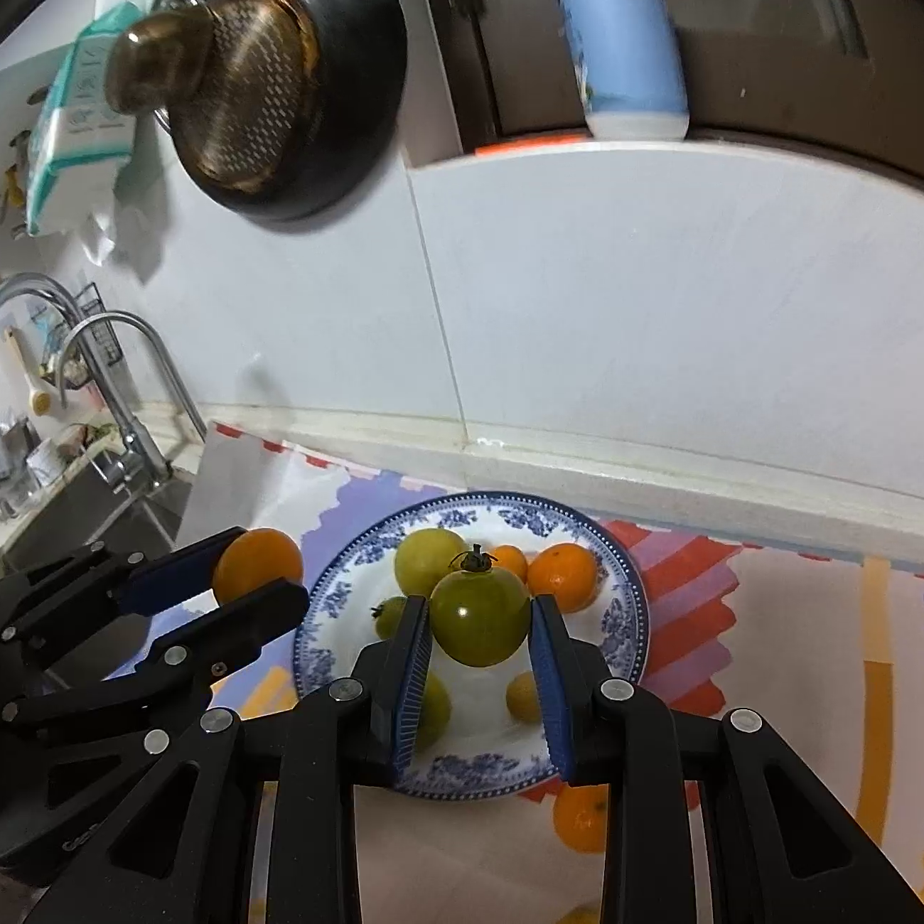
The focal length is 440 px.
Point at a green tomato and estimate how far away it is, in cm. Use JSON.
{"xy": [481, 617], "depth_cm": 10.7}
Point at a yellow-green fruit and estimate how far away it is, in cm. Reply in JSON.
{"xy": [429, 560], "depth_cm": 25.1}
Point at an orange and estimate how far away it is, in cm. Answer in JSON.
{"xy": [564, 576], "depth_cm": 23.9}
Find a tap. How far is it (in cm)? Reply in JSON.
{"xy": [119, 399], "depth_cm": 43.6}
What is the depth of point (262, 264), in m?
0.302
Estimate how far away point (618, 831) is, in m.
0.046
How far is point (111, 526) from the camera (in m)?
0.475
